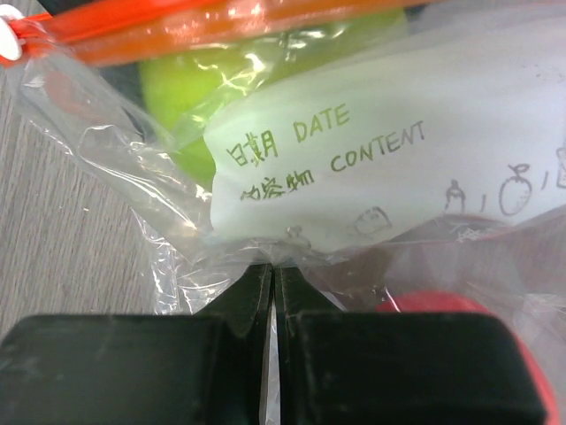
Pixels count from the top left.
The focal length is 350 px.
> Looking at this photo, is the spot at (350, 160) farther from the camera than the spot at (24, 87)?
nope
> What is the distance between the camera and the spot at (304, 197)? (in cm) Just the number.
8.0
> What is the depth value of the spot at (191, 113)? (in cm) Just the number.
8.6
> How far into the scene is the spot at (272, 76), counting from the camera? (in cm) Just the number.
8.0
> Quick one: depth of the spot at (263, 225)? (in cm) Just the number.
8.7
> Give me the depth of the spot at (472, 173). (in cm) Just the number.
7.5
